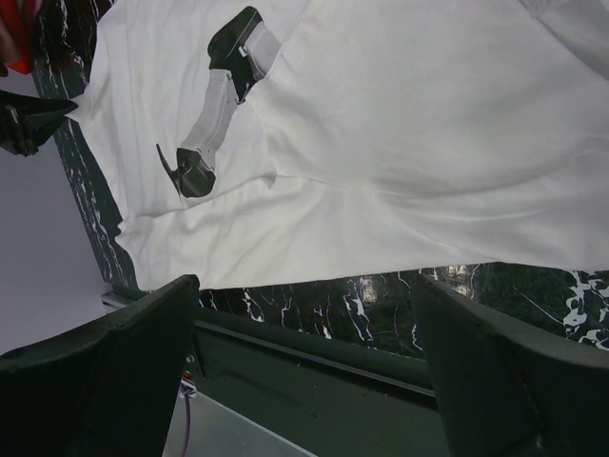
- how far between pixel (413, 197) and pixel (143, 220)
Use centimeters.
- 41.2 centimeters
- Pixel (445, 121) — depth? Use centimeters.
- 22.3 centimeters
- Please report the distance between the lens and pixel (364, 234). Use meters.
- 0.289 meters
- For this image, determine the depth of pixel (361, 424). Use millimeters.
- 359 millimeters
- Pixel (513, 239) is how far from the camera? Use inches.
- 8.6 inches
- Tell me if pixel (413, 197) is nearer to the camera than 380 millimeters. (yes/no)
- yes
